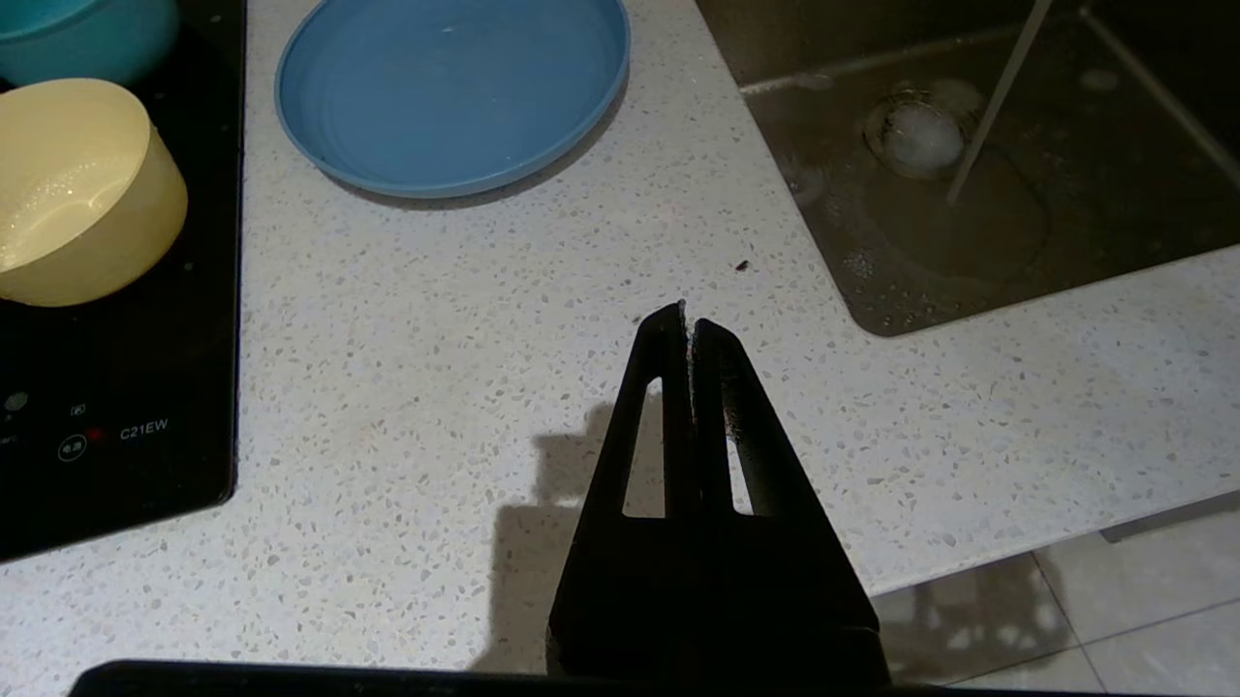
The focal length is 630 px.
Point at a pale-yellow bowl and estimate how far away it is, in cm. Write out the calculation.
Location: (83, 189)
Opposite edges: (93, 78), (93, 300)
Size in the image = 300 - 78 = 222 px
Actual size ≈ 11.2 cm
Depth = focal length · actual size / size in the image = 630 · 11.2 / 222 = 31.8 cm
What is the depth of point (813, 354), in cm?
28.9
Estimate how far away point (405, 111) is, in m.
0.364
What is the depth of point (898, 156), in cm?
61.3
